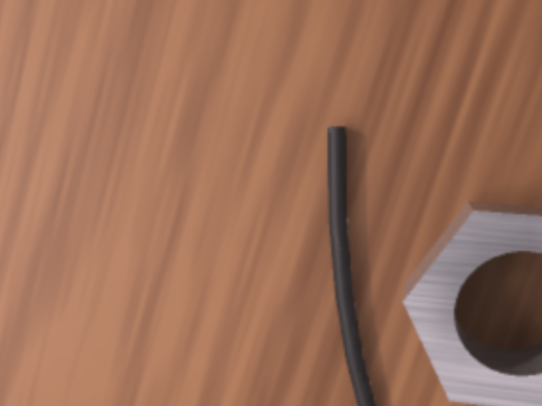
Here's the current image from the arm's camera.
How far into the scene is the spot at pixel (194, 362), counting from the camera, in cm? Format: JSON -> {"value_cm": 21.0}
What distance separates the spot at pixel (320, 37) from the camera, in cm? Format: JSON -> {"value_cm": 19.9}
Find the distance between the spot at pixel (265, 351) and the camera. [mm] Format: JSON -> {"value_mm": 207}
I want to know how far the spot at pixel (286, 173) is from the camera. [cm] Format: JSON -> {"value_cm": 20.3}
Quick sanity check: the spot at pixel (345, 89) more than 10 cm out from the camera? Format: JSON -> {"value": true}
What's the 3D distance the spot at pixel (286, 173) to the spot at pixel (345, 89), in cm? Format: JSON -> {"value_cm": 2.2}
